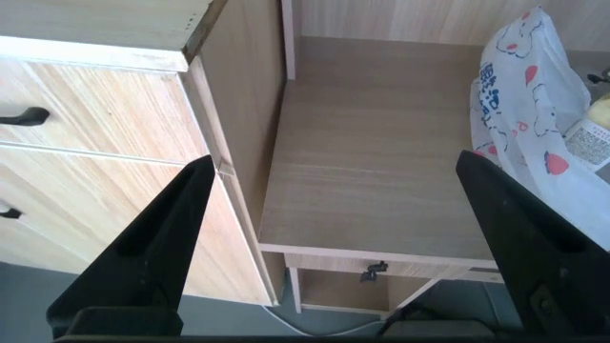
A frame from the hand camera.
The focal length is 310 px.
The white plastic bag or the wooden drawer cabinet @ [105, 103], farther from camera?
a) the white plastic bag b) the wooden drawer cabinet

a

